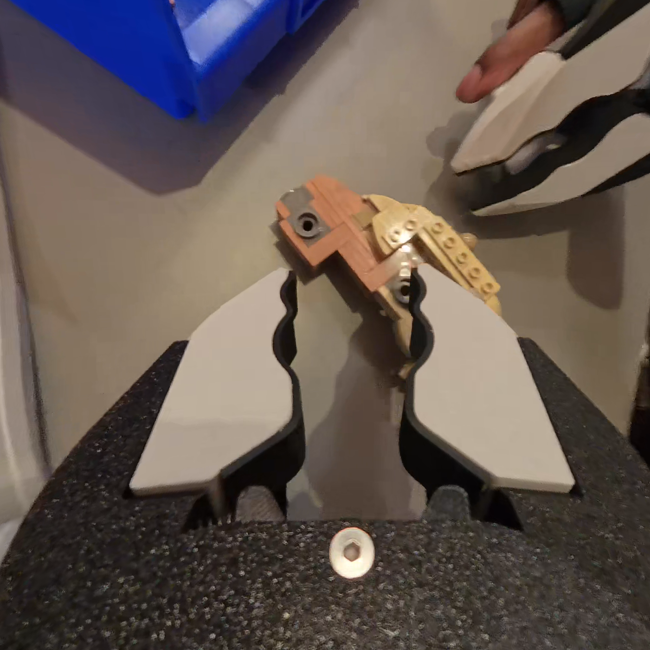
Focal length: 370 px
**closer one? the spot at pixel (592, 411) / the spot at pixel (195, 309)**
The spot at pixel (592, 411)

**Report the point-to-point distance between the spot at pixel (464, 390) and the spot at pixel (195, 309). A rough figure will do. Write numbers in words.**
Twelve centimetres

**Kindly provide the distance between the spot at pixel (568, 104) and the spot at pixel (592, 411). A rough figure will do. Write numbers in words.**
Fourteen centimetres

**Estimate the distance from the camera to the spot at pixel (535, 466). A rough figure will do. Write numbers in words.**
Six centimetres

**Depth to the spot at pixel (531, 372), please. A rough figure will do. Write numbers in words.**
Eight centimetres

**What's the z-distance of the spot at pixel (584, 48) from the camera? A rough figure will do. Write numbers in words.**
Thirteen centimetres

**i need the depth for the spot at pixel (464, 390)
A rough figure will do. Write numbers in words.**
Eight centimetres

